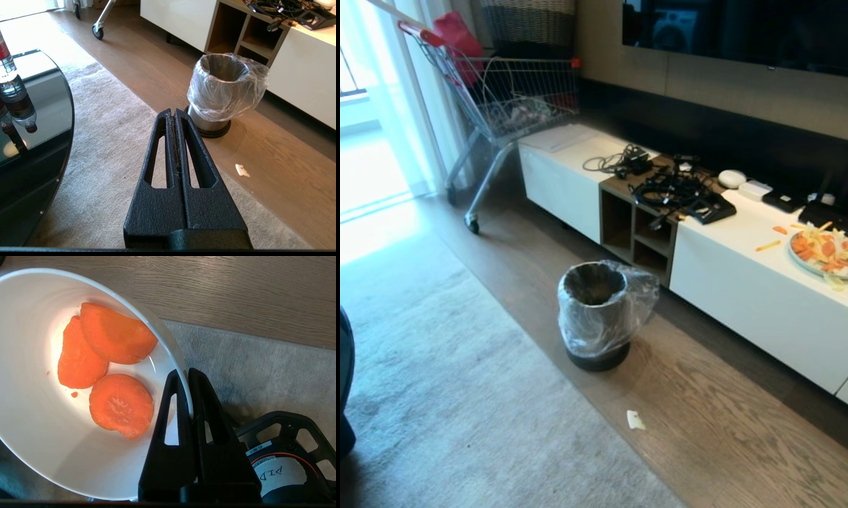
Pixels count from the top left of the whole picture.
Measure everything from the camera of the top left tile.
Between the trash bin at column 225, row 87 and the surface at column 132, row 47, the one that lies farther from the camera is the surface at column 132, row 47.
The distance from the trash bin at column 225, row 87 to the surface at column 18, row 103 is 659 mm.
The distance from the camera to the surface at column 105, row 234 is 742 mm.
Checking the surface at column 18, row 103 against the surface at column 125, row 85, the one with less depth is the surface at column 18, row 103.
From the lens, the surface at column 334, row 61 is about 914 mm away.
The real-world distance between the surface at column 56, row 8 and the surface at column 105, row 234 is approximately 1890 mm.
